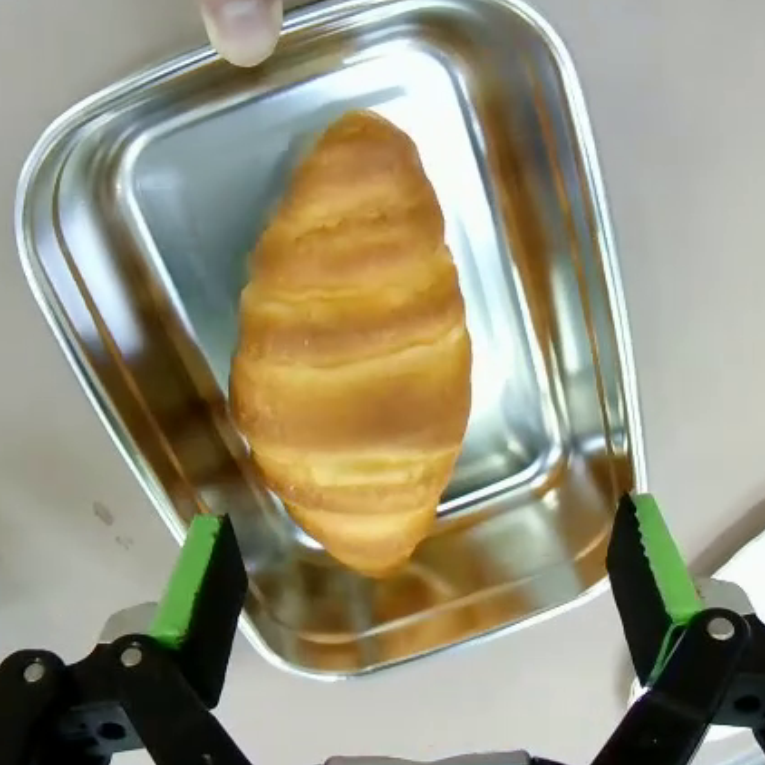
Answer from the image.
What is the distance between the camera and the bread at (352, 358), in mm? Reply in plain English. From the viewpoint of this photo, the bread at (352, 358) is 164 mm away.
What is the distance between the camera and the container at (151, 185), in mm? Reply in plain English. From the viewpoint of this photo, the container at (151, 185) is 175 mm away.
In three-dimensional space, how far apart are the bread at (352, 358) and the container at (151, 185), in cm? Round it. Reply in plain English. The distance separating the bread at (352, 358) and the container at (151, 185) is roughly 8 cm.
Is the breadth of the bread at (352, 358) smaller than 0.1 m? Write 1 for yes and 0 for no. 1
